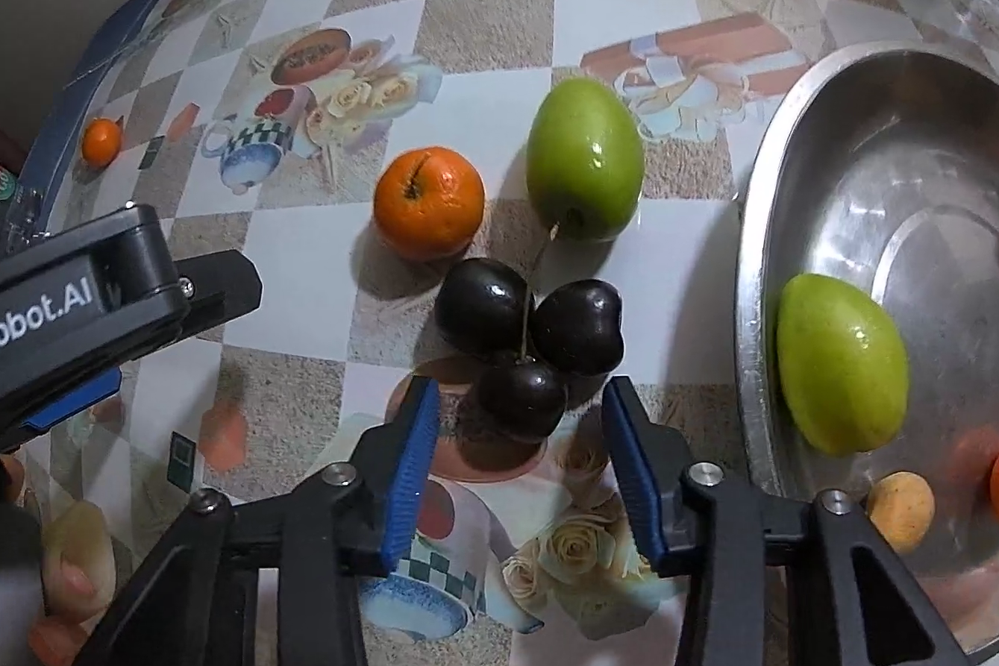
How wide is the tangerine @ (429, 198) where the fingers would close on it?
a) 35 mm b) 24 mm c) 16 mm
a)
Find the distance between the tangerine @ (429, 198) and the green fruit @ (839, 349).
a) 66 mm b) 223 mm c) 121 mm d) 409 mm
c)
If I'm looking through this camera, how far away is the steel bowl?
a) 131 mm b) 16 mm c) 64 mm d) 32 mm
a)
